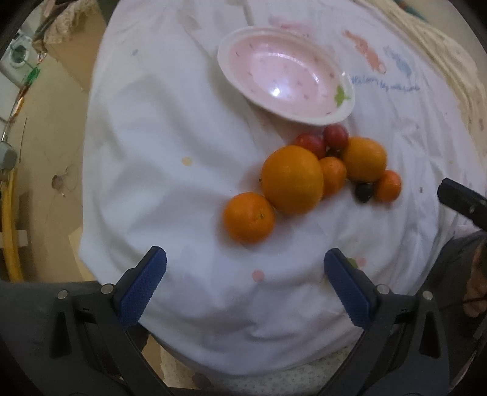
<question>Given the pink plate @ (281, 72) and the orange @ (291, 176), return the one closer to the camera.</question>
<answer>The orange.</answer>
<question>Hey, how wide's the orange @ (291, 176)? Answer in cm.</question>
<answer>5.3 centimetres.</answer>
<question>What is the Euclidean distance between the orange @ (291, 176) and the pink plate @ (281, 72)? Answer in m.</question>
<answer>0.183 metres.</answer>
